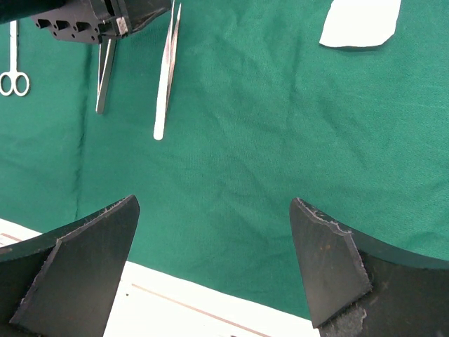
Q1. How far apart are the jaw tips and the small scissors at (12, 74) in inches? A rough figure will do.
A1. 14 in

Q2. Exercise: find the lateral displacement from the fingertips to the green cloth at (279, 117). (Unit: inches) A rough figure will do.
A2. right 2 in

Q3. Operator check: the thin metal tweezers at (167, 67) left or right of TCP?
A3. left

